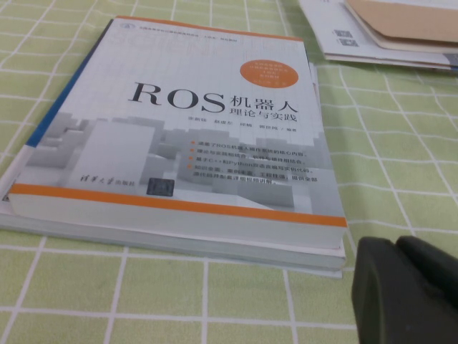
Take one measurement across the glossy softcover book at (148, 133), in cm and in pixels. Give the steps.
True span ~ 19.7 cm
Endpoints: (44, 118), (330, 160)
Apparent span = sqrt((330 - 44)**2 + (160 - 118)**2) = 289 px
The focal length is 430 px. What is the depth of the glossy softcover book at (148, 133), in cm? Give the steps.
Distance = focal length * true span / apparent span = 430 * 19.7 / 289 = 29.3 cm
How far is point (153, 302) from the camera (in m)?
0.233
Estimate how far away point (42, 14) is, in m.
0.504
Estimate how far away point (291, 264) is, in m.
0.252
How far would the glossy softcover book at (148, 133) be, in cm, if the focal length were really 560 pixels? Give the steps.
Distance = focal length * true span / apparent span = 560 * 19.7 / 289 = 38.2 cm
